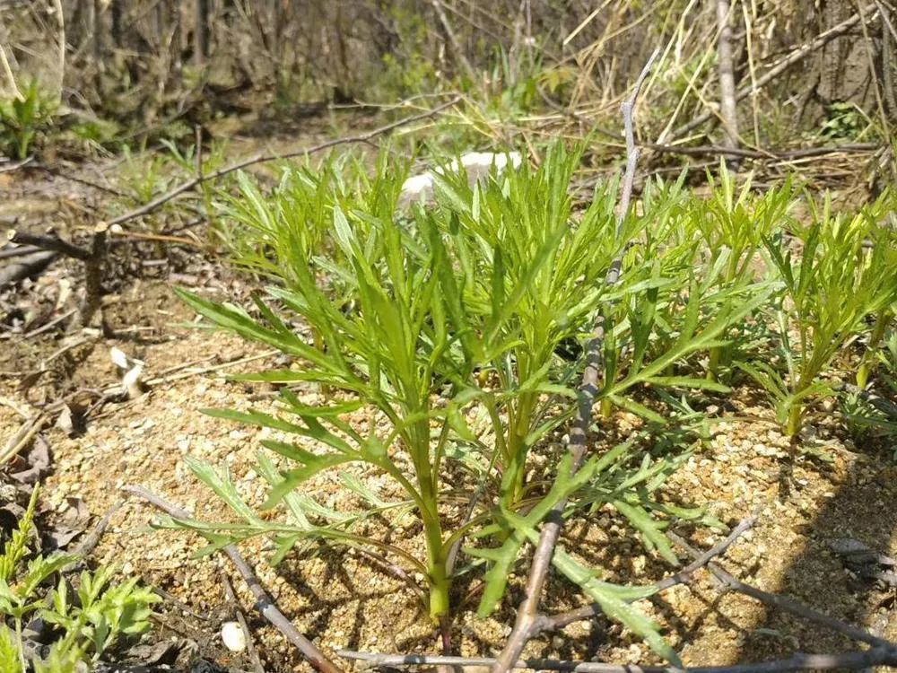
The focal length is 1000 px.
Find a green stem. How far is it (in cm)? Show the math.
Pixel: (431, 521)
Edge pixels: (418, 423), (438, 622)
Apparent span = √((438 - 418)² + (622 - 423)²) = 200 px
True span ≈ 8.0 cm
Distance from the camera = focal length · true span / apparent span = 1000 · 8.0 / 200 = 40.0 cm
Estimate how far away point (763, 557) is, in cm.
44.4
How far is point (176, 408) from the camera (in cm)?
58.5
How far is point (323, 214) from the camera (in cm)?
56.5
